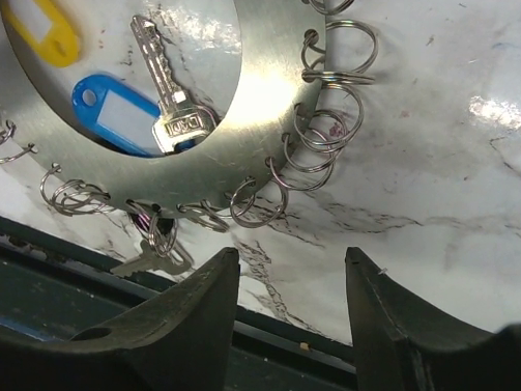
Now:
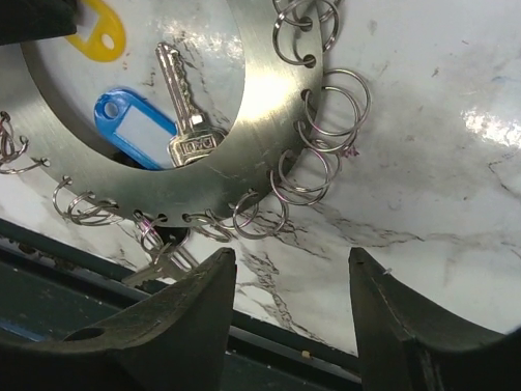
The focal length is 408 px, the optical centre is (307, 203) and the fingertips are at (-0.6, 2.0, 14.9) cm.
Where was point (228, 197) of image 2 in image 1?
[225, 186]
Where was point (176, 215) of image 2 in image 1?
[170, 205]
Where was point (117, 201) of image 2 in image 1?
[108, 190]
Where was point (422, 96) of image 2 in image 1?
[416, 68]
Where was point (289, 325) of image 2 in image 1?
[284, 316]
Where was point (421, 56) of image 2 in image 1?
[414, 22]
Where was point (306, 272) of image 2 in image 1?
[299, 260]
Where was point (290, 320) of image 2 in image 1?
[285, 312]
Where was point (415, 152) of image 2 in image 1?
[411, 130]
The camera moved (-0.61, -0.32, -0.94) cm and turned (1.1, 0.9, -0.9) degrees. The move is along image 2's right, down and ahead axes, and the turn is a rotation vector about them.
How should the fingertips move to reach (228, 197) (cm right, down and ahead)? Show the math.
Same point in image 1: (225, 186)
Lens distortion: small
With the camera's turn undone = (225, 186) rotated by (-1.1, -0.9, 0.9) degrees = (219, 192)
Disparity in x = 219 - 228 = -9 px, too small to triangulate
Depth ~ 17.0 cm
Right of the camera = (x - centre x) * depth / focal length = (228 - 307) * 17.0 / 408 = -3.3 cm
Down from the camera = (y - centre y) * depth / focal length = (197 - 203) * 17.0 / 408 = -0.2 cm
Offset = (right, down, depth) - fingertips = (-3.3, -0.2, 17.0) - (-0.6, 2.0, 14.9) = (-2.7, -2.2, 2.1) cm
Would the fingertips close on that exact spot? no
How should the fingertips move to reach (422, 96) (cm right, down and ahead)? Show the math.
Same point in image 1: (416, 68)
Lens distortion: small
With the camera's turn undone = (416, 68) rotated by (-1.1, -0.9, 0.9) degrees = (411, 79)
Disparity in y = 79 - 96 = -17 px
Pixels from centre = 79 - 203 = -124 px
Depth = (focal length * move down - pixels from centre * move ahead) / disparity = (408 * (-0.32) - (-124) * (-0.94)) / (-17) = (-130.56 - 116.56) / (-17) = -247.12 / (-17) = 14.5 cm
Right of the camera = (x - centre x) * depth / focal length = (422 - 307) * 14.5 / 408 = 4.1 cm
Down from the camera = (y - centre y) * depth / focal length = (96 - 203) * 14.5 / 408 = -3.8 cm
Offset = (right, down, depth) - fingertips = (4.1, -3.8, 14.5) - (-0.6, 2.0, 14.9) = (4.7, -5.8, -0.4) cm
Would the fingertips close on that exact spot? no
